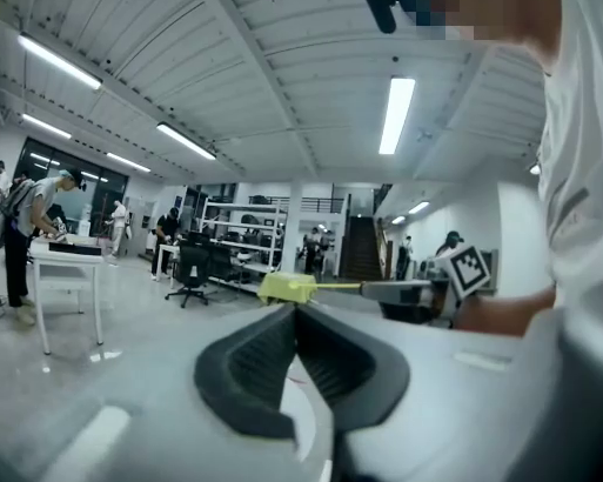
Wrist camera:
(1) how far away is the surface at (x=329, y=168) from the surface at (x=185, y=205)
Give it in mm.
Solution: 4244 mm
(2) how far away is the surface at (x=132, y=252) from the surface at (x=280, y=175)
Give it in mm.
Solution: 5066 mm
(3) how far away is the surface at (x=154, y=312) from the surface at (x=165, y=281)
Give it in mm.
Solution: 1503 mm
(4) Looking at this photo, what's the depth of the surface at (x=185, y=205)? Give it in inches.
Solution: 179.9 in
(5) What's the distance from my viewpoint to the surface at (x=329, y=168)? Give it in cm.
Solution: 364.0 cm
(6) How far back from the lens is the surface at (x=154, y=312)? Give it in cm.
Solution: 181.2 cm
